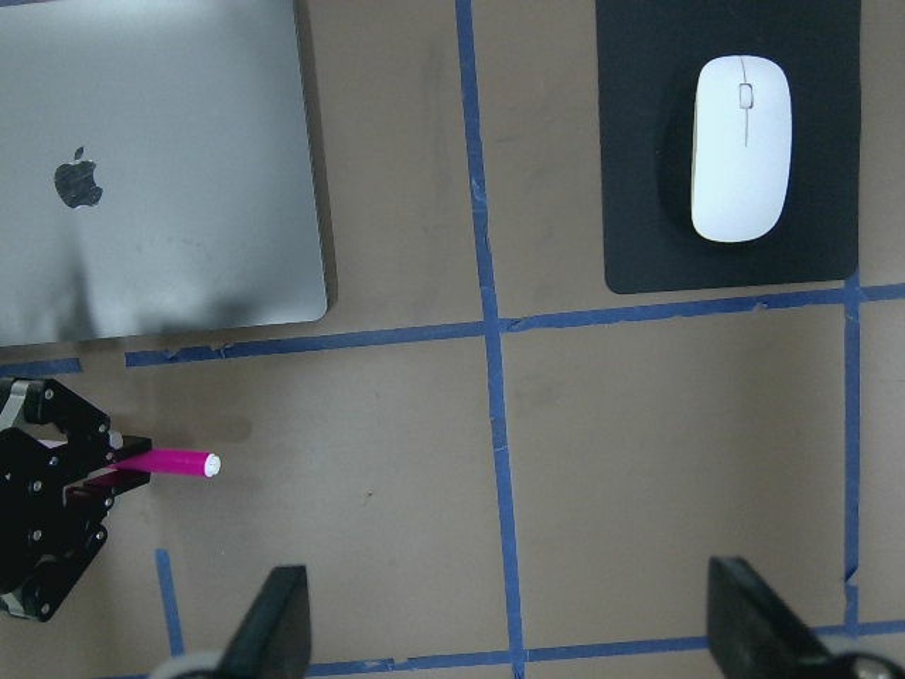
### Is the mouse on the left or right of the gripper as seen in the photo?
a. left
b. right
b

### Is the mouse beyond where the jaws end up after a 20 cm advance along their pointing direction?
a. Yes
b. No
a

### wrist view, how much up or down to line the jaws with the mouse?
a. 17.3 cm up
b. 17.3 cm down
a

